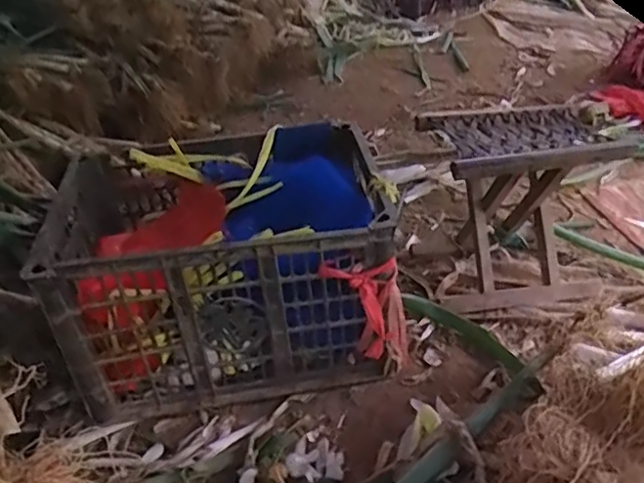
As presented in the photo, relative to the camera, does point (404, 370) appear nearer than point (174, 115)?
Yes

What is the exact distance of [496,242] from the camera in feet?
3.871

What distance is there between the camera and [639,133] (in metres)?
1.482

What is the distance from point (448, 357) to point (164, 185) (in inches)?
22.29

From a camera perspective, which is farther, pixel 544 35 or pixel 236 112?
pixel 544 35

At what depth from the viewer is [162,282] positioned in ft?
2.687

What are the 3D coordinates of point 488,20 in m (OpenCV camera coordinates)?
(0.656, -0.873, 2.370)

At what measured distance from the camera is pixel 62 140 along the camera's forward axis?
134.4 centimetres

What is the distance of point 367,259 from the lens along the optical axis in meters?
0.823

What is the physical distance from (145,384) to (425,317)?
469 mm

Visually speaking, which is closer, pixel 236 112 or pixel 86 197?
pixel 86 197

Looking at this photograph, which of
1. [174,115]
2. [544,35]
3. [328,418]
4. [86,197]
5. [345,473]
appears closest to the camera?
[345,473]

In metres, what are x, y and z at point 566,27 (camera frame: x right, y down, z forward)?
(0.938, -0.820, 2.299)

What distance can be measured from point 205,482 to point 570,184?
100.2cm

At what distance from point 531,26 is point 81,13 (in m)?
1.614

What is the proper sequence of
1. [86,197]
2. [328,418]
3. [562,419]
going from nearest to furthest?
[562,419]
[328,418]
[86,197]

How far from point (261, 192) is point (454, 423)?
462mm

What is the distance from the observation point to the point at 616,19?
2.259m

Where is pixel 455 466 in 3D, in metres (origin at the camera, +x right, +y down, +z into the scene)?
(0.163, 0.274, 0.732)

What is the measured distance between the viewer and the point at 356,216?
2.873 ft

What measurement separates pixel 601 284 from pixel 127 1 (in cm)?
137.6

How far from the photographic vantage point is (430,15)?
7.854ft

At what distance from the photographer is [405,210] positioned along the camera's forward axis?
52.31 inches
